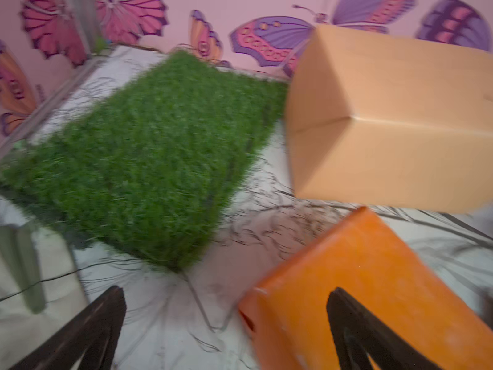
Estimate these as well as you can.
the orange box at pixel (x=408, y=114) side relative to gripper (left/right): right
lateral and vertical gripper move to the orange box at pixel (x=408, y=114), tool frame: 160 mm to the right, then 55 mm up
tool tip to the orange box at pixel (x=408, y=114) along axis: 125 mm
